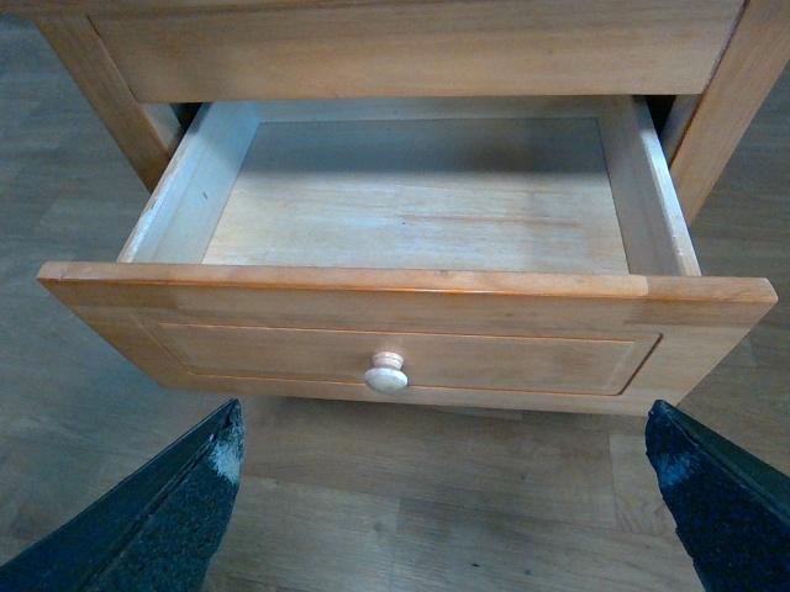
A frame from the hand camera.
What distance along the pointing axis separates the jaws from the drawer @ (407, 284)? 13.2cm
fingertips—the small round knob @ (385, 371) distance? 17.9cm
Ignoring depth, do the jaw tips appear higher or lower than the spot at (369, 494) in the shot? higher
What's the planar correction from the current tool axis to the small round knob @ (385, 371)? left by 1.4cm, down by 10.3cm
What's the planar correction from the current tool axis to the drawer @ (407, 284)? left by 0.3cm, down by 4.1cm
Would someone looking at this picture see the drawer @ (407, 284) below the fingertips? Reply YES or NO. NO
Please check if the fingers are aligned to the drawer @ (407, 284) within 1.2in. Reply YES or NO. NO
